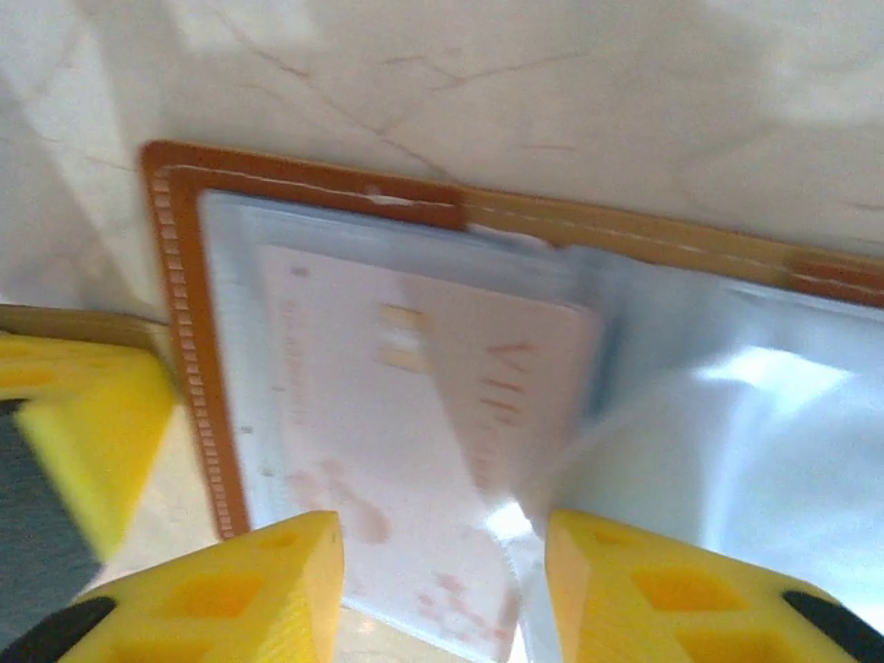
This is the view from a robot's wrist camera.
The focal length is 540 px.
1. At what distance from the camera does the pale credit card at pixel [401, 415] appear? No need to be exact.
~4 inches.
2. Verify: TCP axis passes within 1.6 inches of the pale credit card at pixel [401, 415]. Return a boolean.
True
